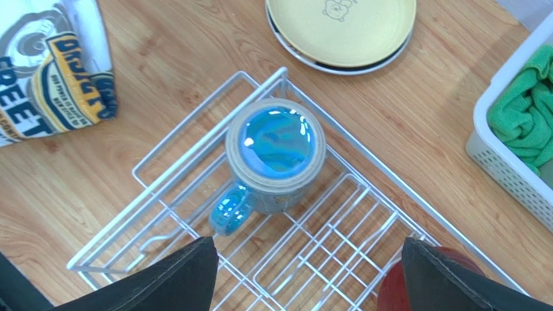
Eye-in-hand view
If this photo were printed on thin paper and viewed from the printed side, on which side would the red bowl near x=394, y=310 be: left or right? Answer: Right
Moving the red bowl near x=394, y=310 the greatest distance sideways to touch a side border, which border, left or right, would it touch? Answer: Left
